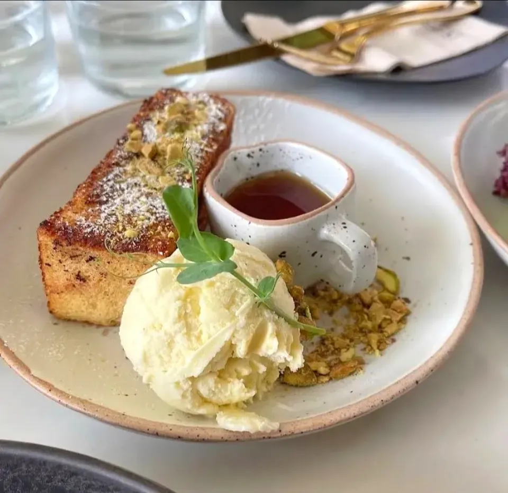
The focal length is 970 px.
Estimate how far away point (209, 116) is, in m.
0.43
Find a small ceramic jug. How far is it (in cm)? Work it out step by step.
Location: (305, 231)
Edges: (220, 158), (374, 273)
Apparent span = sqrt((374 - 220)^2 + (273 - 158)^2) = 192 px
Actual span: about 7.5 cm
Depth = focal length * actual span / apparent span = 970 * 7.5 / 192 = 37.9 cm
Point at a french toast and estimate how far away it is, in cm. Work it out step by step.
Location: (129, 206)
Edges: (54, 316), (207, 93)
Apparent span = sqrt((207 - 54)^2 + (316 - 93)^2) = 270 px
Actual span: about 10.5 cm
Depth = focal length * actual span / apparent span = 970 * 10.5 / 270 = 37.7 cm
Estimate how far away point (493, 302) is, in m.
0.40
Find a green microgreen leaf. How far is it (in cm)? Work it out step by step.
Location: (211, 248)
Edges: (163, 191), (311, 334)
Apparent span = sqrt((311 - 163)^2 + (334 - 191)^2) = 206 px
Actual span: about 6.9 cm
Depth = focal length * actual span / apparent span = 970 * 6.9 / 206 = 32.5 cm
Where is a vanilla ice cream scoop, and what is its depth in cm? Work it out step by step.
Location: (211, 339)
Edges: (126, 303), (294, 370)
Apparent span = sqrt((294 - 126)^2 + (370 - 303)^2) = 181 px
Actual span: about 6.2 cm
Depth = focal length * actual span / apparent span = 970 * 6.2 / 181 = 33.2 cm
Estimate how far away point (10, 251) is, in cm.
39.0
